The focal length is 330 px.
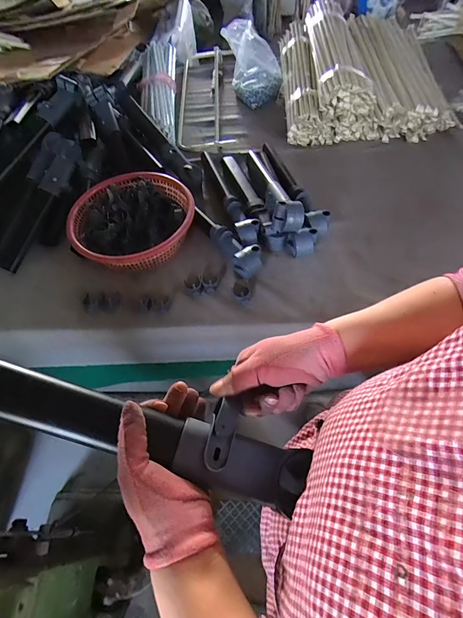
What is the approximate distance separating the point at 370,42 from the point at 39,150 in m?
1.21

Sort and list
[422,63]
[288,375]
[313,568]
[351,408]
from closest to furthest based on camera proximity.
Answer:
[313,568]
[351,408]
[288,375]
[422,63]

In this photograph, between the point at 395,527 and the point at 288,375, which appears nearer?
the point at 395,527

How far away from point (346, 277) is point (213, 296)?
0.32 m

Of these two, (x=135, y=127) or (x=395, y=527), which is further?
(x=135, y=127)

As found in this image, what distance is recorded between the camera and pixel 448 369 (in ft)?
0.66

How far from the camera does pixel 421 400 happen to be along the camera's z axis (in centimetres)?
20.6

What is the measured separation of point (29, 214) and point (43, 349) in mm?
371

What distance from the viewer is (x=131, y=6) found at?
129.0cm

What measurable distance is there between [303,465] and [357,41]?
1.48 meters

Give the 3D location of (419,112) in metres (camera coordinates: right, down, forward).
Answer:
(0.560, -0.584, 0.983)

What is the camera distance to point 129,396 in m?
1.25

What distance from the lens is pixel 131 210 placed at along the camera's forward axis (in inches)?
32.83

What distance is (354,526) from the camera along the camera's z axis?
0.19m

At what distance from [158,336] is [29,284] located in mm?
353

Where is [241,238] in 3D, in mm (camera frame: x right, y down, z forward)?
(24, -172, 800)

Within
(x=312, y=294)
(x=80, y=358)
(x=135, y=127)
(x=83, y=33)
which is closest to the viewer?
(x=312, y=294)

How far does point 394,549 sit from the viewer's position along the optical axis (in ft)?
0.56

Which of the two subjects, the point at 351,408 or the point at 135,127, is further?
the point at 135,127

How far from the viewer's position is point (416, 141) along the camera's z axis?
1.03 meters

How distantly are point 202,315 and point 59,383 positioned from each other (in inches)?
17.48

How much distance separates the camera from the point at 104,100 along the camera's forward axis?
1003 millimetres

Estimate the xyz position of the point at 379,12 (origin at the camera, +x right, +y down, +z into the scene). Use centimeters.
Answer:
(63.4, -126.9, 141.1)
